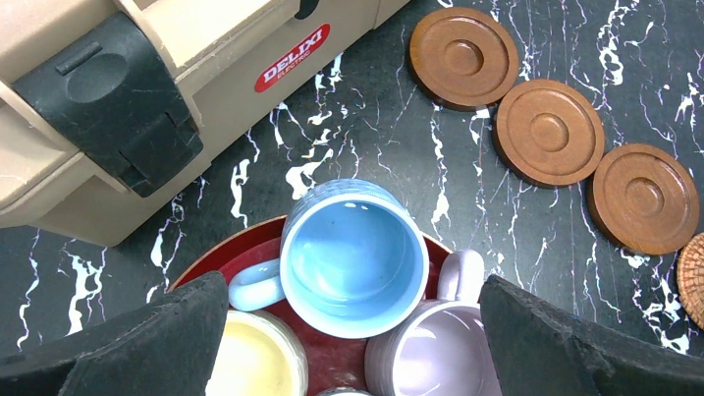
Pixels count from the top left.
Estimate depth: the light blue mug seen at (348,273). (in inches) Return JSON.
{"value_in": 12.8}

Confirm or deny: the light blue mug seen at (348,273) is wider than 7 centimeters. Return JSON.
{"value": true}

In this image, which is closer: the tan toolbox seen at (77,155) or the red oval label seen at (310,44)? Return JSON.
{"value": "tan toolbox"}

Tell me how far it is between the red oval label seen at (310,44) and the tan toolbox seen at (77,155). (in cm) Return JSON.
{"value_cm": 20.4}

